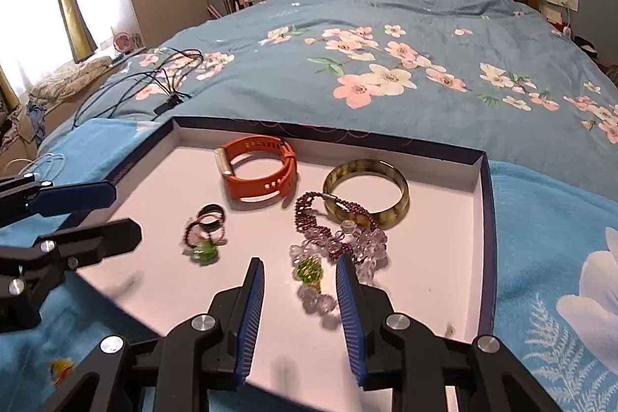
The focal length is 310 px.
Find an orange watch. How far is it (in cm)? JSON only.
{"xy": [281, 182], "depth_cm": 21.9}
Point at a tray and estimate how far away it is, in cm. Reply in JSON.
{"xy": [439, 276], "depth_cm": 16.2}
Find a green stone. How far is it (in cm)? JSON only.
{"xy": [204, 254], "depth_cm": 19.4}
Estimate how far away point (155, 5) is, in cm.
196.5
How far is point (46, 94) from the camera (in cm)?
146.7
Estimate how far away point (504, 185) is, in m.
0.196
